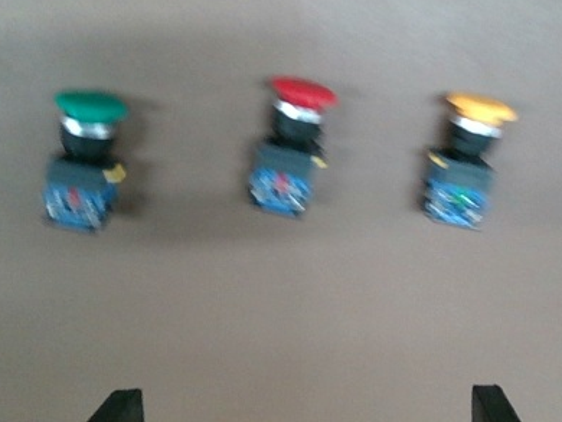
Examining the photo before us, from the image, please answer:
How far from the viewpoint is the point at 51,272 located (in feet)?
1.266

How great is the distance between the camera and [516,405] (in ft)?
1.342

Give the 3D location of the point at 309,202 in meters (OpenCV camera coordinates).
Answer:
(0.019, -0.006, 0.364)

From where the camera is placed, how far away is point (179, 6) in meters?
0.329

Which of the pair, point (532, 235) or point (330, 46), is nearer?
point (330, 46)

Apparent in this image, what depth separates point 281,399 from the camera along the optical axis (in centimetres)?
41.2

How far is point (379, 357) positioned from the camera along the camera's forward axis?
0.399 m

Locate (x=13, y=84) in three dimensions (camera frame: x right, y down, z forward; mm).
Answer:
(-158, -76, 348)

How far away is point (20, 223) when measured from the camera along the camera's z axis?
37.6cm

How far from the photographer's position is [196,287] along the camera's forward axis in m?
0.386

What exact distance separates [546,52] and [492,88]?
40mm

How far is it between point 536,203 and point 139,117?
0.264m

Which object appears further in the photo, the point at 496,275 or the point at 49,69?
the point at 496,275

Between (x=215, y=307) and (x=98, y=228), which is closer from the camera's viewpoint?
(x=98, y=228)

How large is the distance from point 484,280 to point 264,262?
153 mm

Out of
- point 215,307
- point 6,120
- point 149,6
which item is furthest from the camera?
point 215,307

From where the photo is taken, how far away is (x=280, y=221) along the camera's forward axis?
0.369 m

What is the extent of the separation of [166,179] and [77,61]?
0.087 meters

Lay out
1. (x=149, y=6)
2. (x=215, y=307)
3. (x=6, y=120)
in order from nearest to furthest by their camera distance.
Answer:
(x=149, y=6) → (x=6, y=120) → (x=215, y=307)

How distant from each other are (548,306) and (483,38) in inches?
7.69

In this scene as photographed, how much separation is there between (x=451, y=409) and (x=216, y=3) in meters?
0.329

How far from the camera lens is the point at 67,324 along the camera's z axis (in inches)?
15.64

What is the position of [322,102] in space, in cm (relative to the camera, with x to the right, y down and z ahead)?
(2.4, -6.2, 31.9)
